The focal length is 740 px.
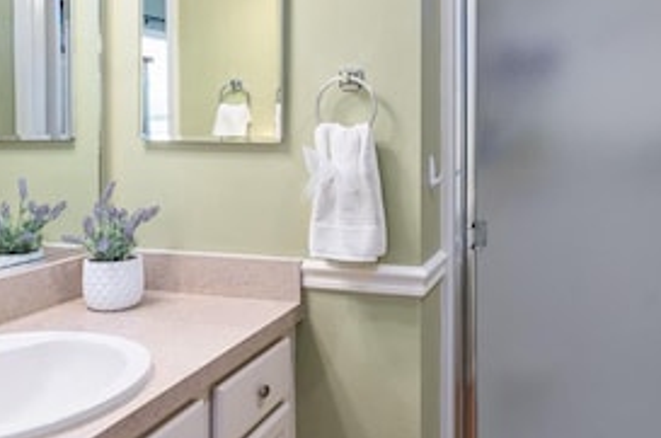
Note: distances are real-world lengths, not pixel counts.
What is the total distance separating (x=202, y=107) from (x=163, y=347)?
0.64 m

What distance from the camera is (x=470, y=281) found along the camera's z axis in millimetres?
1986

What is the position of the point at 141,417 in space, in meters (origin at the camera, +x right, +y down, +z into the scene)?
(-0.29, 0.30, 1.18)

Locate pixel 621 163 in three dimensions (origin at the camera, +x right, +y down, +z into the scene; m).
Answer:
(0.74, -0.15, 1.84)

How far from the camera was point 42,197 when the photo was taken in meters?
1.79

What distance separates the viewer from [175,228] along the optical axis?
187 centimetres

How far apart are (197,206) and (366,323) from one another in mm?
507

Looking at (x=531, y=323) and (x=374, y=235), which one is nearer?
(x=374, y=235)

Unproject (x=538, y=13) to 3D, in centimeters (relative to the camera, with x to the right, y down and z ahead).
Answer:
(55, -54, 186)

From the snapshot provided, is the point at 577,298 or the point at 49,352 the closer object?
the point at 49,352

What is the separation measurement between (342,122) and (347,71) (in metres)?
0.12

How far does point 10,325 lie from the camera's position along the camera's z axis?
5.29ft

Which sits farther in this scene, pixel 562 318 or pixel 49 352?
pixel 562 318

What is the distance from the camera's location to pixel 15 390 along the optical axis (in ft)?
4.67

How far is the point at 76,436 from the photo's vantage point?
1.07m

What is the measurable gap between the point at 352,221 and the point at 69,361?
633 mm

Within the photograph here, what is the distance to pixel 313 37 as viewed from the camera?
1703mm

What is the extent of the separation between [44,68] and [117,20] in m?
0.23

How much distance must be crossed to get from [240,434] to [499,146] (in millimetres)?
978

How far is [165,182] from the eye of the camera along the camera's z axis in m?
1.87

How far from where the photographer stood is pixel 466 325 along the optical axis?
1996mm
